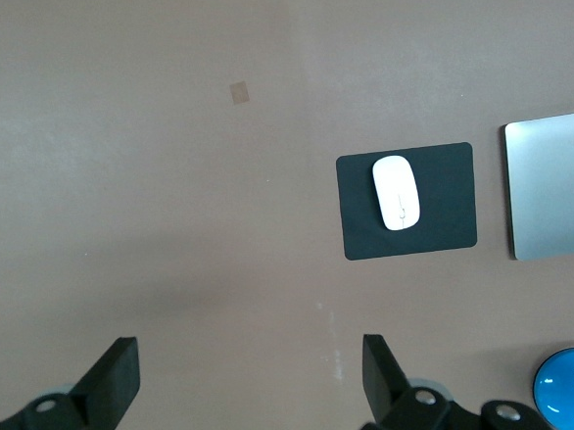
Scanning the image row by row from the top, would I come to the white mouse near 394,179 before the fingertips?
Yes.
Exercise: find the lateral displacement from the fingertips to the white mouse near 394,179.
Right by 184 millimeters.
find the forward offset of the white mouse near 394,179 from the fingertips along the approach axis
404 millimeters.
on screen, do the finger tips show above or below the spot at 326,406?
Above.
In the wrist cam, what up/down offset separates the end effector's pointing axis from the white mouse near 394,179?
Up by 56 millimeters.
